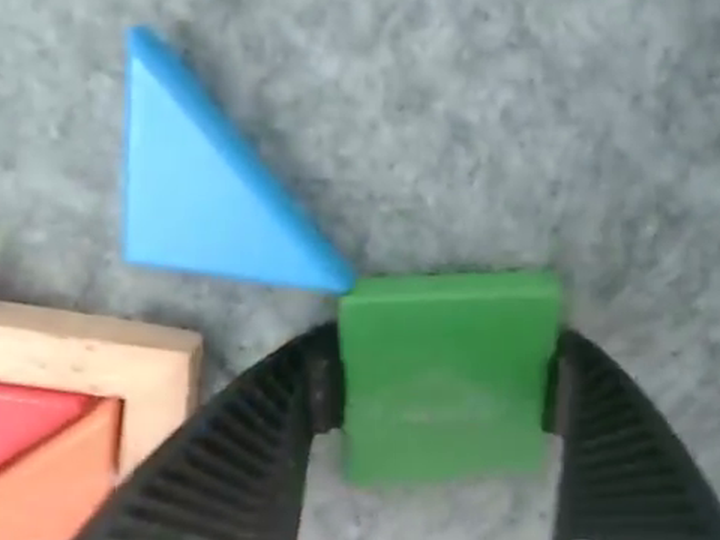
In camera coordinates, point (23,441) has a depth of 12.1 cm.
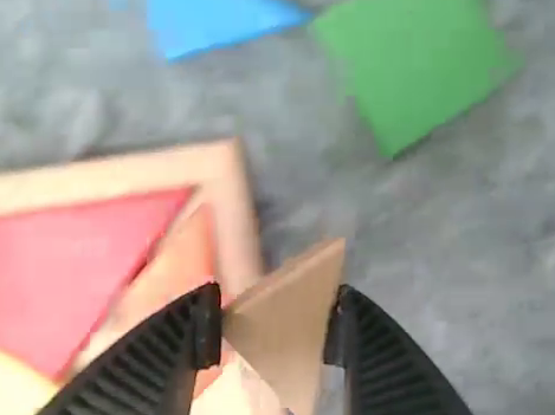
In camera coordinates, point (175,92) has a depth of 14.0 cm.
